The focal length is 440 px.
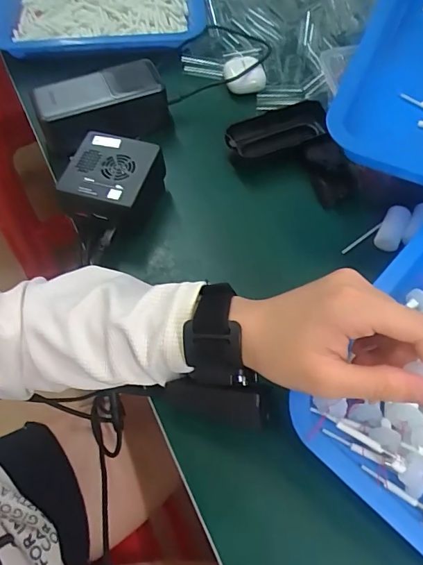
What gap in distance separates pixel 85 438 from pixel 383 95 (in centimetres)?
46.3

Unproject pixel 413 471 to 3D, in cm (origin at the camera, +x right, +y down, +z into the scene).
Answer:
(12.1, 11.3, 26.5)

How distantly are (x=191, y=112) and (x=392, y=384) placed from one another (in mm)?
360

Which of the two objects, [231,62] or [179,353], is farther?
[231,62]

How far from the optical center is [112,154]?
39.4 centimetres

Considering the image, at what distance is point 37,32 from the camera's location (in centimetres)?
54.3

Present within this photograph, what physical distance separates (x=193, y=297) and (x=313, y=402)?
10.4cm

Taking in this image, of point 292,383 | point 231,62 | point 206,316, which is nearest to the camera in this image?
point 292,383

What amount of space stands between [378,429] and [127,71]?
0.410m

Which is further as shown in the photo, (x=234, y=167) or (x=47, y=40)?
(x=47, y=40)

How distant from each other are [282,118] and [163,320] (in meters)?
0.286

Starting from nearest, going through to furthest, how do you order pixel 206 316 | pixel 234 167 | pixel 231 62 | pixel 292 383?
pixel 292 383 < pixel 206 316 < pixel 234 167 < pixel 231 62

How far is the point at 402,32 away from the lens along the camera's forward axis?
443mm

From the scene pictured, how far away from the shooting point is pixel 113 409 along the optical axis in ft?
1.302

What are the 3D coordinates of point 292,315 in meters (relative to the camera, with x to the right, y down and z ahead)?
(0.045, 0.018, 0.248)

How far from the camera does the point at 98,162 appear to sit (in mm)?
391

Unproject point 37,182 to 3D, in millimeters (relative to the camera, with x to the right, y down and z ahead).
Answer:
(-493, -281, 1257)

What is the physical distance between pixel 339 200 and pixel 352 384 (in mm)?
238

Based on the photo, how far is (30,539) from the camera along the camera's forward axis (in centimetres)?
40.8

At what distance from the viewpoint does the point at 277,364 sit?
25.3 cm

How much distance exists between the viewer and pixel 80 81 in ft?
1.444

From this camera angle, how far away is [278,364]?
0.828ft

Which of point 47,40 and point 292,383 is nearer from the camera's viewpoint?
point 292,383
